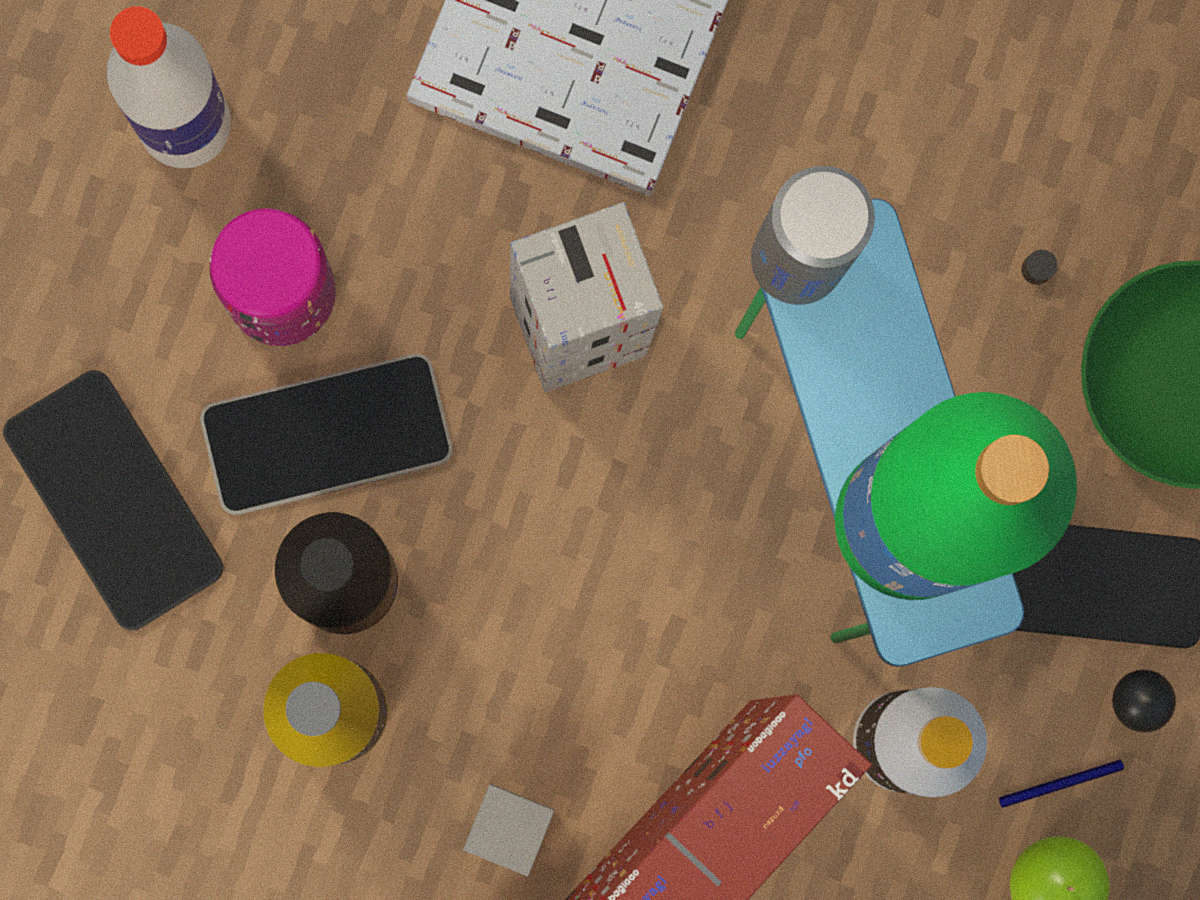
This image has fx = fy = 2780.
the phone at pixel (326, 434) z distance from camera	176 centimeters.
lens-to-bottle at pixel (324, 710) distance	155 centimeters.
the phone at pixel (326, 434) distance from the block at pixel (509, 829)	28 centimeters.
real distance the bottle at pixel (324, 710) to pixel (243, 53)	48 centimeters.
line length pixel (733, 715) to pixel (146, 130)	52 centimeters.
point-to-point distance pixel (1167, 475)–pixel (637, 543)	34 centimeters.
